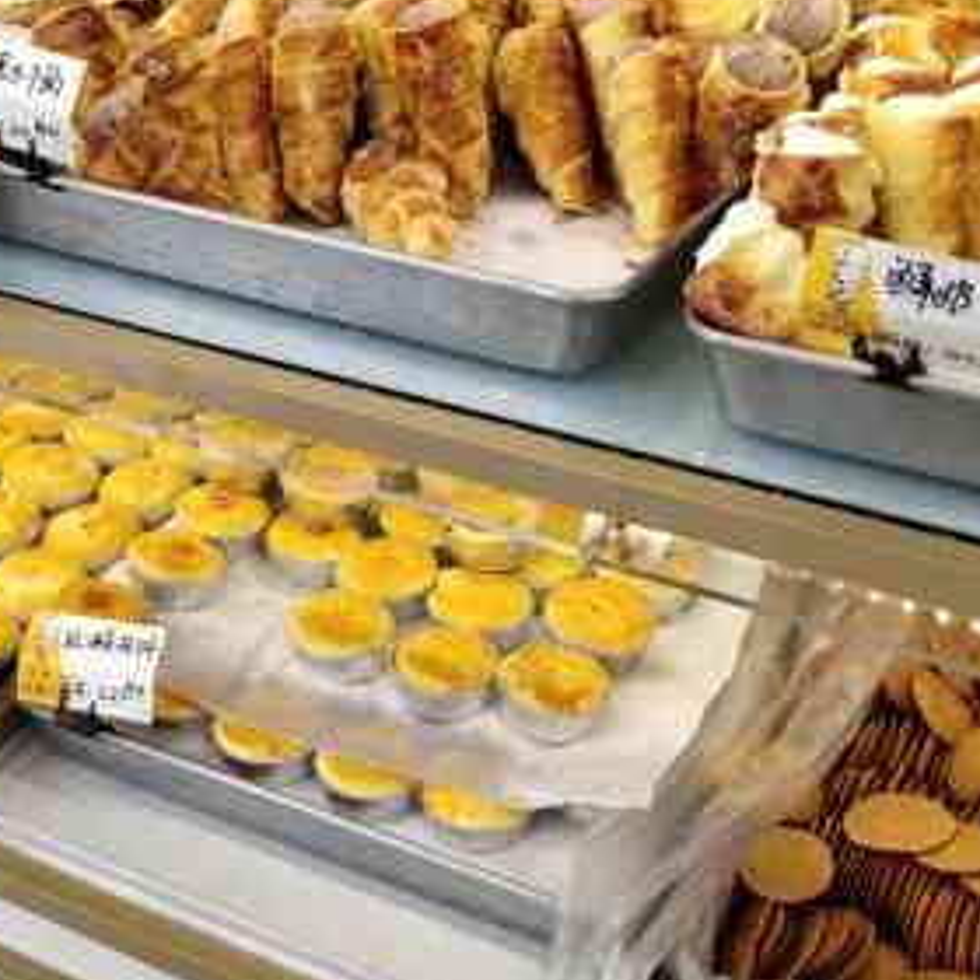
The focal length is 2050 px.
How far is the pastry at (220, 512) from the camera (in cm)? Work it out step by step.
Opposite edges: (179, 498), (262, 530)
Actual size ≈ 6.3 cm
Size in the image = √((262 − 179)² + (530 − 498)²) = 89 px
Depth = focal length × actual size ÷ size in the image = 2050 × 6.3 ÷ 89 = 145.1 cm
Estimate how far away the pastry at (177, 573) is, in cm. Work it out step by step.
Opposite edges: (125, 565), (229, 565)
Actual size ≈ 7.0 cm
Size in the image = 229 − 125 = 104 px
Depth = focal length × actual size ÷ size in the image = 2050 × 7.0 ÷ 104 = 138.0 cm
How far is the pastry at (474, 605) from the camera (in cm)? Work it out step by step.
Opposite edges: (432, 586), (530, 620)
Actual size ≈ 6.6 cm
Size in the image = √((530 − 432)² + (620 − 586)²) = 104 px
Depth = focal length × actual size ÷ size in the image = 2050 × 6.6 ÷ 104 = 130.1 cm
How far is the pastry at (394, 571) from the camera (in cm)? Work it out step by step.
Opposite edges: (342, 548), (429, 590)
Actual size ≈ 6.6 cm
Size in the image = √((429 − 342)² + (590 − 548)²) = 97 px
Depth = focal length × actual size ÷ size in the image = 2050 × 6.6 ÷ 97 = 139.5 cm
